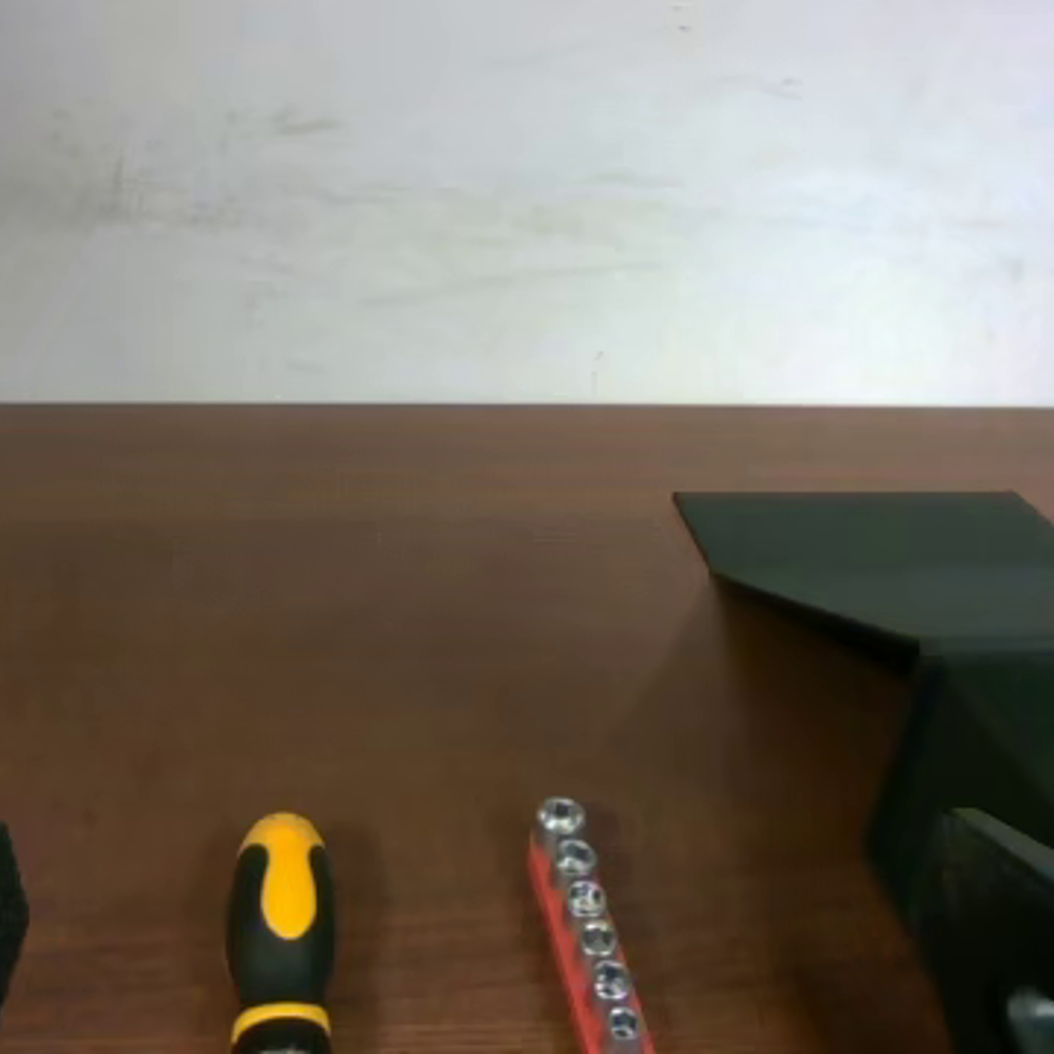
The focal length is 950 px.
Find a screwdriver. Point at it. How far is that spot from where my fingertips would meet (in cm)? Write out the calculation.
Where the fingertips would meet: at (467, 866), depth: about 9.5 cm
Screwdriver: at (282, 920), depth: about 25.0 cm
Ahead = object depth - fingertip depth = 25.0 - 9.5 = 15.5 cm
Right of the fingertips: about -5.0 cm
Down from the fingertips: about 6.9 cm
Total distance = sqrt(ahead^2 + right^2 + down^2) = sqrt(15.5^2 + (-5.0)^2 + 6.9^2) = 17.7 cm
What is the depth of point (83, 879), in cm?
29.3
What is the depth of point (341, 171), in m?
0.54
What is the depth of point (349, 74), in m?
0.52
